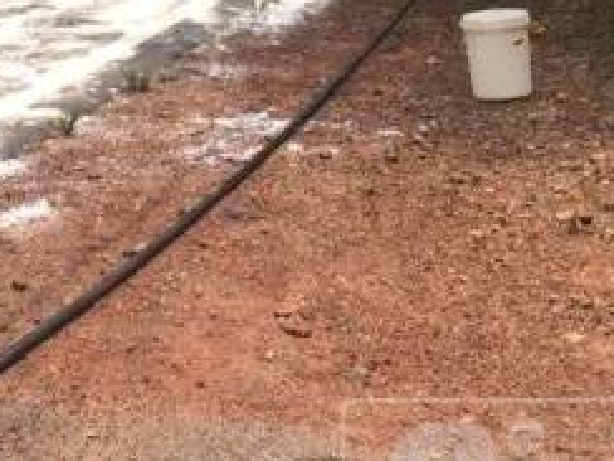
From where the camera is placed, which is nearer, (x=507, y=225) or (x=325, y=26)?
(x=507, y=225)

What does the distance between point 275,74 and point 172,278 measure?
3.37 metres

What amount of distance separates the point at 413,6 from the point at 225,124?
357 centimetres

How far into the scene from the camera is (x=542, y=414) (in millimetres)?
4891

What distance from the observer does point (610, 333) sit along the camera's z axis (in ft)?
17.9

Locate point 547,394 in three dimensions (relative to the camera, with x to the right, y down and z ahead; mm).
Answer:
(746, 507, 5020)

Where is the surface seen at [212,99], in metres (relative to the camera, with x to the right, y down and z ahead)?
(-0.51, -0.70, 8.50)

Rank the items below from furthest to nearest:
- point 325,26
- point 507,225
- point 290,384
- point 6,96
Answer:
point 325,26 > point 6,96 > point 507,225 > point 290,384

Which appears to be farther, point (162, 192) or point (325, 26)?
point (325, 26)

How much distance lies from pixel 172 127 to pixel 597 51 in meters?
2.78

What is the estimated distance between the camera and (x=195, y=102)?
8.46 meters

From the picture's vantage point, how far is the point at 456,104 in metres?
8.36

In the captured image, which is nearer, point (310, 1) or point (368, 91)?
point (368, 91)

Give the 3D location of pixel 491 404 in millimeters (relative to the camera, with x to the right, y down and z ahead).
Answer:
(567, 532, 4948)

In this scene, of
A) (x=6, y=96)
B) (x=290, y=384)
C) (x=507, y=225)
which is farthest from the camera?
(x=6, y=96)

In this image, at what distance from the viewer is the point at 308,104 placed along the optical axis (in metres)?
8.27

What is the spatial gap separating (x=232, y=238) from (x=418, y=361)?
4.32ft

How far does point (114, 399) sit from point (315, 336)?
0.81 metres

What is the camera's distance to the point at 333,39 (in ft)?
33.0

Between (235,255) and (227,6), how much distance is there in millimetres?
5324

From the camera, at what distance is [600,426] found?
482 cm

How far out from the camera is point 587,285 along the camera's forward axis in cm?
588

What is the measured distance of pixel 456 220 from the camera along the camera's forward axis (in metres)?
6.57
